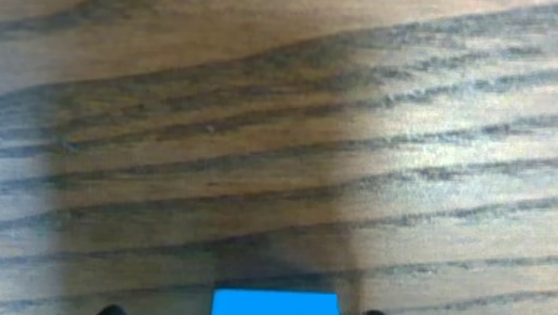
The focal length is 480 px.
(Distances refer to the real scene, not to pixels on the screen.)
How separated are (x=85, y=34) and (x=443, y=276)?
81 millimetres

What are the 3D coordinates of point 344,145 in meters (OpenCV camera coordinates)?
(0.012, -0.002, 0.087)

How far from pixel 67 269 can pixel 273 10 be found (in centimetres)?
6.4

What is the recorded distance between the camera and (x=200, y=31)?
0.08 metres

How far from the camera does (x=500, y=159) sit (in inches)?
3.52

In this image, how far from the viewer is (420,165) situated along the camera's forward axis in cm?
8.9

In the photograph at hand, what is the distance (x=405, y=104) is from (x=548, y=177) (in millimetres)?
31

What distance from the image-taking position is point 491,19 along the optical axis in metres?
0.08

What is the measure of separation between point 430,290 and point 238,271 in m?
0.04

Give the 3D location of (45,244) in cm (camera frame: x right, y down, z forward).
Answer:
(-4.7, 1.7, 9.1)

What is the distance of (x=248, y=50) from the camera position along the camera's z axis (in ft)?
0.27

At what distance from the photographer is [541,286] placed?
0.10 meters

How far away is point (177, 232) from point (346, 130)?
37mm

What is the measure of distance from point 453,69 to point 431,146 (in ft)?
0.04

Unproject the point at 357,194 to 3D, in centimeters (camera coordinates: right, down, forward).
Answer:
(1.5, 0.7, 9.1)

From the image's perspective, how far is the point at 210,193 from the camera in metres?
0.09

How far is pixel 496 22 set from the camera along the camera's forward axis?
81mm

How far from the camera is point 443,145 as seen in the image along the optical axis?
88 millimetres
